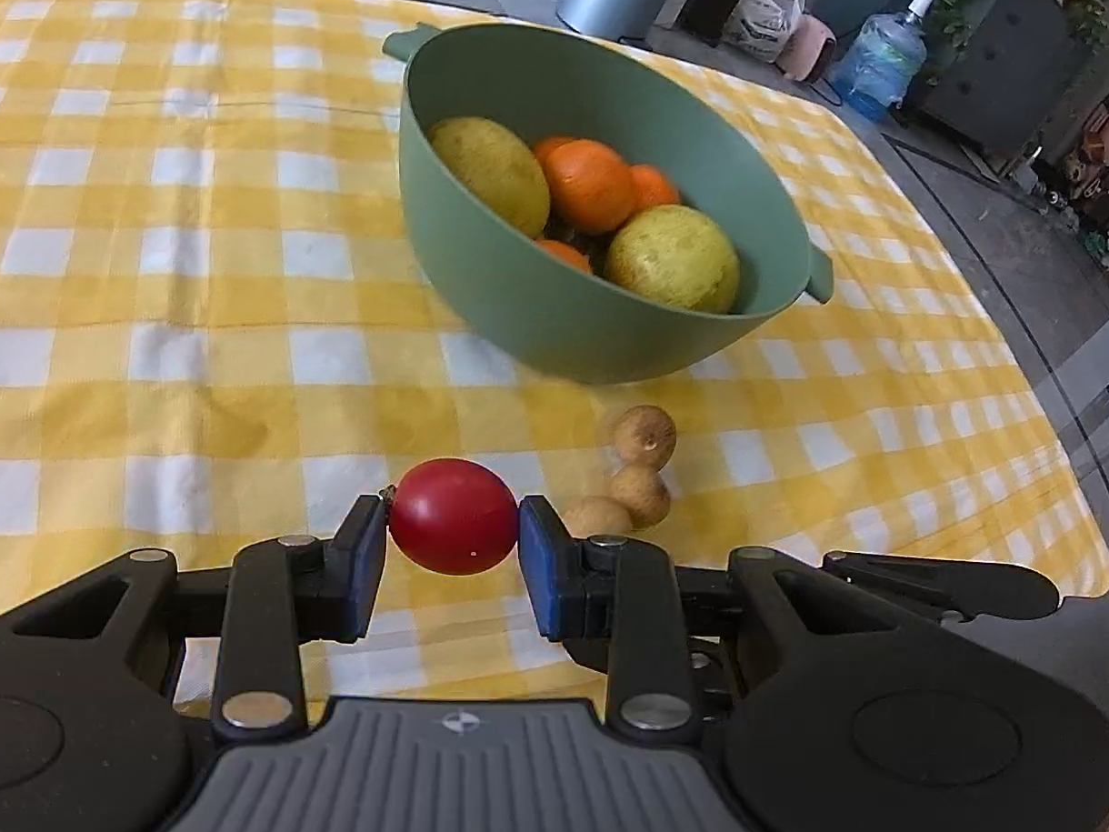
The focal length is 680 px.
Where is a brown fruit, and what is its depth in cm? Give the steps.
Position in the image: (645, 436)
Endpoints: (637, 464), (651, 405)
Apparent span = √((651 - 637)² + (464 - 405)²) = 61 px
Real span ≈ 2.4 cm
Distance = focal length × real span / apparent span = 680 × 2.4 / 61 = 26.8 cm
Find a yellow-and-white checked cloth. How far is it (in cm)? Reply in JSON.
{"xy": [74, 280], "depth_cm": 24.4}
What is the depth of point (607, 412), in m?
0.290
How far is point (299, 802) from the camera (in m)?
0.048
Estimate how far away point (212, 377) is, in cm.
24.0
